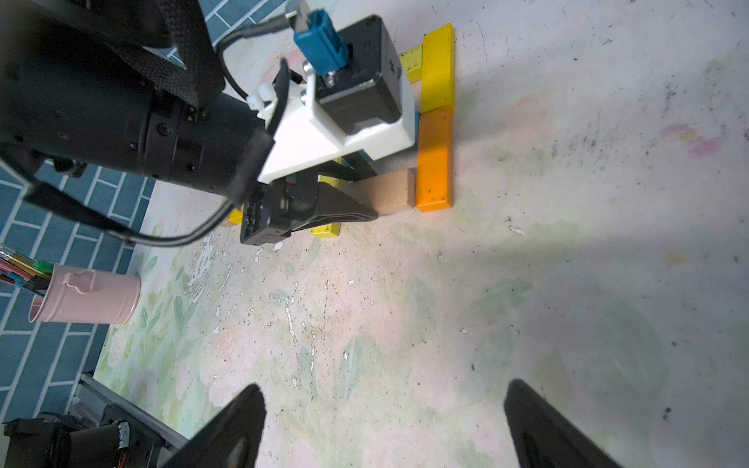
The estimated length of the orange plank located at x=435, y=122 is 90 millimetres.
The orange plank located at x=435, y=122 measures 29 millimetres across.
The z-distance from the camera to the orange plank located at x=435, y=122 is 239 millimetres.
